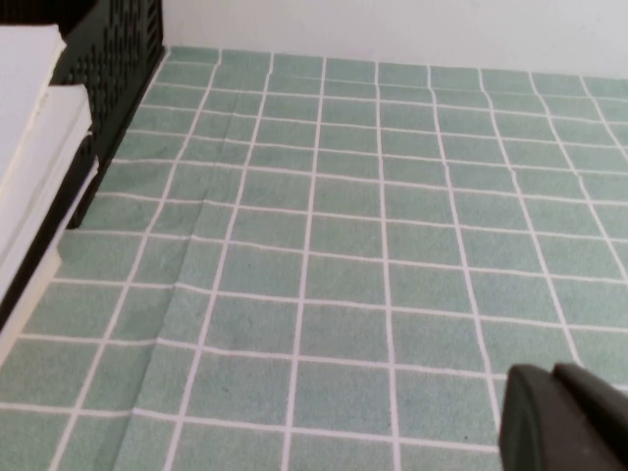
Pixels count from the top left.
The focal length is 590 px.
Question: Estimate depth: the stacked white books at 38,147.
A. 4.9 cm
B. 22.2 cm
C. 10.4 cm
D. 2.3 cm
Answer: B. 22.2 cm

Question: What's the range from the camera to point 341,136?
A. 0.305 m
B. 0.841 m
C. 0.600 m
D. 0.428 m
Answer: D. 0.428 m

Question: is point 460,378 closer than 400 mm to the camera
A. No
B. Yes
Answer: B. Yes

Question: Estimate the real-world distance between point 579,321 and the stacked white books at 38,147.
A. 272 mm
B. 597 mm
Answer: A. 272 mm

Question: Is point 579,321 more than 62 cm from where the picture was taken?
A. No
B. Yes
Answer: A. No

